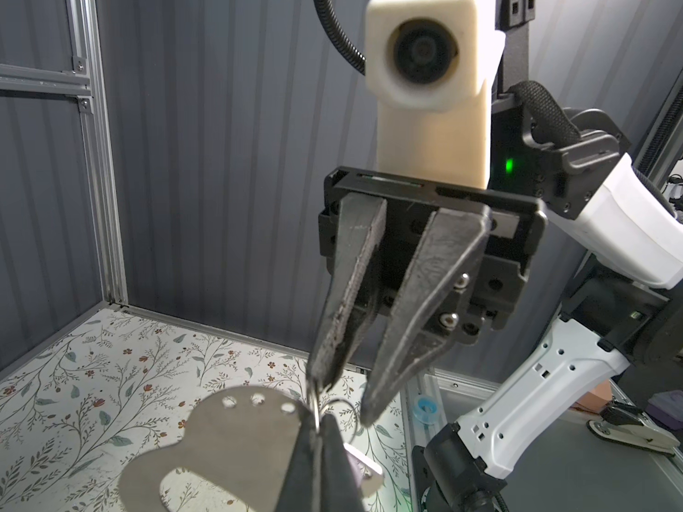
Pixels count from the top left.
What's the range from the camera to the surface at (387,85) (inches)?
around 4 in
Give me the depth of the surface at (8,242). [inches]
around 19 in
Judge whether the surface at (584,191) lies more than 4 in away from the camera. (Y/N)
Y
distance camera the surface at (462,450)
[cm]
around 41 cm
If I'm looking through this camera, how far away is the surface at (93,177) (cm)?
around 63 cm
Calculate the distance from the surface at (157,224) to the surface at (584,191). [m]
around 0.75 m
